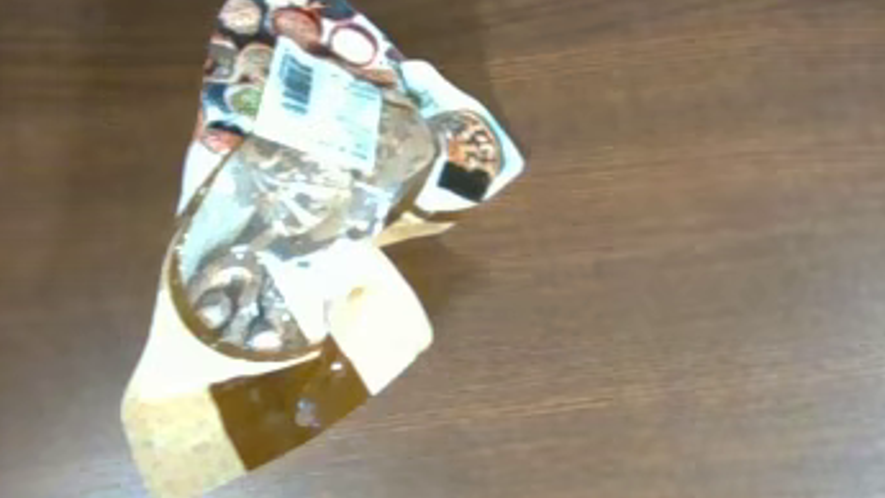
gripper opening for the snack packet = 0.120 m.
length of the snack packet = 0.209 m.
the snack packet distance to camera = 0.332 m.
